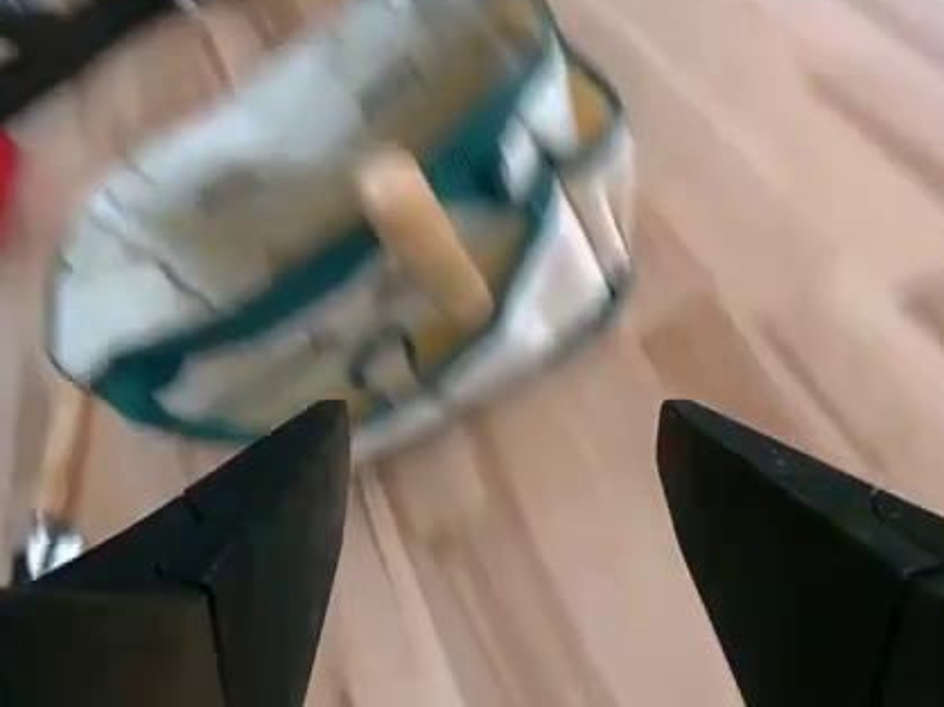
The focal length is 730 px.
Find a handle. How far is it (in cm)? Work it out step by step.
Pixel: (405, 213)
Edge pixels: (395, 259), (452, 226)
Size in the image = sqrt((452 - 395)^2 + (259 - 226)^2) = 66 px
Real size: about 1.8 cm
Distance = focal length * real size / size in the image = 730 * 1.8 / 66 = 19.9 cm
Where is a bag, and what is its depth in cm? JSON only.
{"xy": [240, 308], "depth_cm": 21.7}
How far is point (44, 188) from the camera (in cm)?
56.2
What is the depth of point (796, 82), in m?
0.35
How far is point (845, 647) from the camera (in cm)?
6.6
